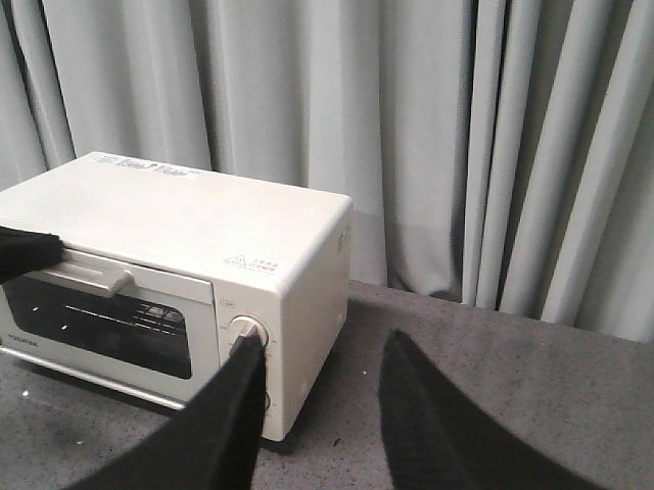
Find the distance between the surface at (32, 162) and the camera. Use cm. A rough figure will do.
90 cm
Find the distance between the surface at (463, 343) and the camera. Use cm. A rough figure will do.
66 cm
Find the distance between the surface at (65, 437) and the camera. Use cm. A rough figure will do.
51 cm
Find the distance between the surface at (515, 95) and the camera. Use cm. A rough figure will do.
62 cm
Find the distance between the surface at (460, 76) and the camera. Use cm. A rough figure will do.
64 cm
